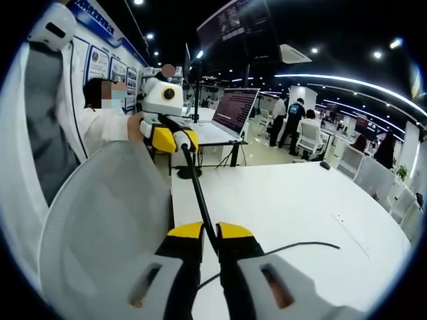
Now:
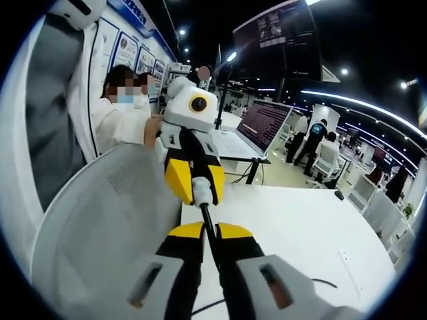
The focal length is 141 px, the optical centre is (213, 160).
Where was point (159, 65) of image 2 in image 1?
[132, 72]
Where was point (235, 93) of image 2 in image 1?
[210, 87]
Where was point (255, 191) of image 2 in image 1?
[239, 173]
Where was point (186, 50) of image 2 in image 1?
[156, 53]
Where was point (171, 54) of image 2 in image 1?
[142, 59]
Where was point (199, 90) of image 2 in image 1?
[167, 83]
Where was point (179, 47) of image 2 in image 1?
[148, 52]
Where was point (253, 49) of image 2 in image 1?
[217, 43]
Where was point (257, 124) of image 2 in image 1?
[230, 111]
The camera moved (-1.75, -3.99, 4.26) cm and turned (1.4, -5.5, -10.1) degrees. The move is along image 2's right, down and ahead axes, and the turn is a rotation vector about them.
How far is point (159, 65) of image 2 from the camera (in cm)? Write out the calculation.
Match in image 1: (132, 72)
Lens distortion: too large to triangulate
Depth by eye ≈ 266.3 cm
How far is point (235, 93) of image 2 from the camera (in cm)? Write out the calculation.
Match in image 1: (210, 87)
Lens distortion: too large to triangulate
Depth by eye ≈ 451.8 cm
